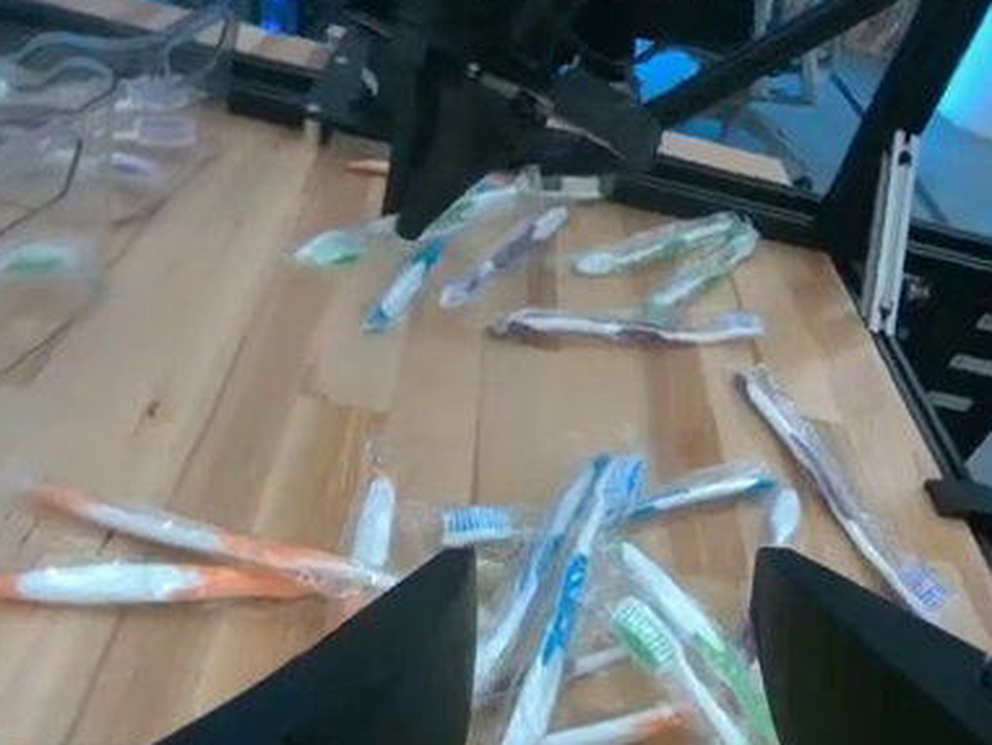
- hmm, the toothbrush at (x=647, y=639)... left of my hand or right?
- right
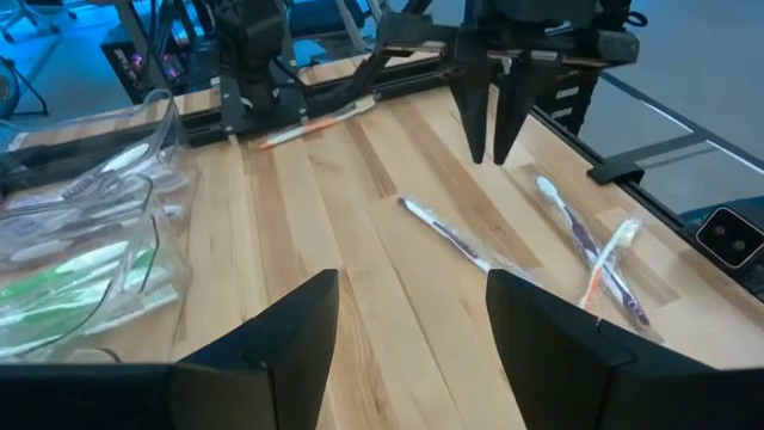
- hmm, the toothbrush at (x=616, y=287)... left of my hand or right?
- right
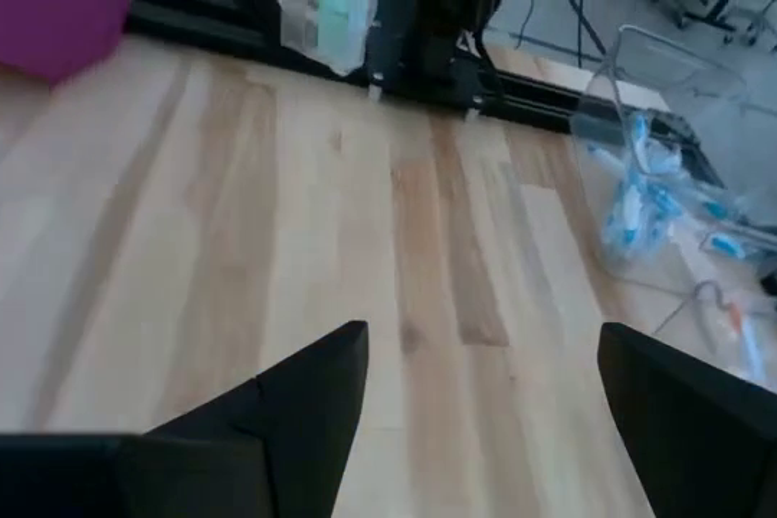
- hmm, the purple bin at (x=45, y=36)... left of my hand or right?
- left
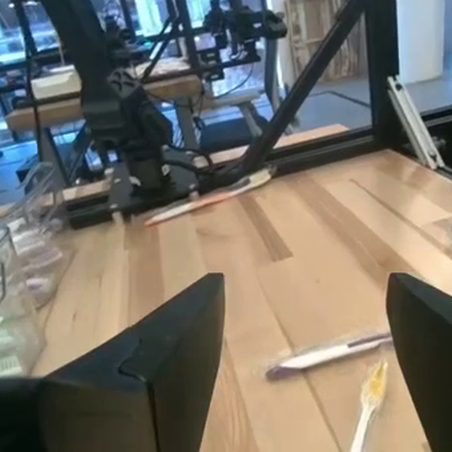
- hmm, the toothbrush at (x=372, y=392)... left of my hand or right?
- right
